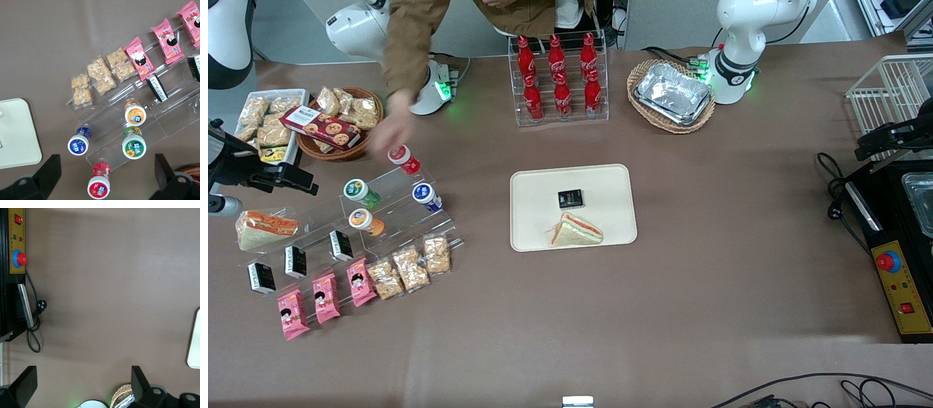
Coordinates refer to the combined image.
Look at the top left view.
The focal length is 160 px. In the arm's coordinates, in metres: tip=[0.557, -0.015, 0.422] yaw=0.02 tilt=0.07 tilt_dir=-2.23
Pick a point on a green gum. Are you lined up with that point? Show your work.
Green gum: pixel (134, 144)
Going straight down, the gripper lands at: (122, 93)
Offset right in the picture: about 0.032 m
Offset up in the picture: about -0.087 m
Picture right, in the arm's axes = (cos(yaw), sin(yaw)) = (cos(0.02), sin(0.02)) = (1.000, 0.020)
Picture up, in the arm's axes = (-sin(yaw), cos(yaw)) = (-0.020, 1.000)
Move = offset right * picture right + offset up * picture up = 0.032 * (1.000, 0.020) + (-0.087) * (-0.020, 1.000) = (0.034, -0.086) m
New position = tip + move = (0.557, -0.015) + (0.034, -0.086) = (0.591, -0.101) m
Length of the move = sqrt(0.034^2 + (-0.086)^2) = 0.092 m
Lined up (within 0.02 m)? 0.092 >= 0.02, so no
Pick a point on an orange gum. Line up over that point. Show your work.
Orange gum: pixel (135, 113)
Going straight down, the gripper lands at: (122, 93)
Offset right in the picture: about 0.037 m
Offset up in the picture: about -0.031 m
Picture right, in the arm's axes = (cos(yaw), sin(yaw)) = (cos(0.02), sin(0.02)) = (1.000, 0.020)
Picture up, in the arm's axes = (-sin(yaw), cos(yaw)) = (-0.020, 1.000)
Move = offset right * picture right + offset up * picture up = 0.037 * (1.000, 0.020) + (-0.031) * (-0.020, 1.000) = (0.038, -0.030) m
New position = tip + move = (0.557, -0.015) + (0.038, -0.030) = (0.595, -0.045) m
Length of the move = sqrt(0.038^2 + (-0.030)^2) = 0.048 m
Lined up already (within 0.02 m)? 0.048 >= 0.02, so no
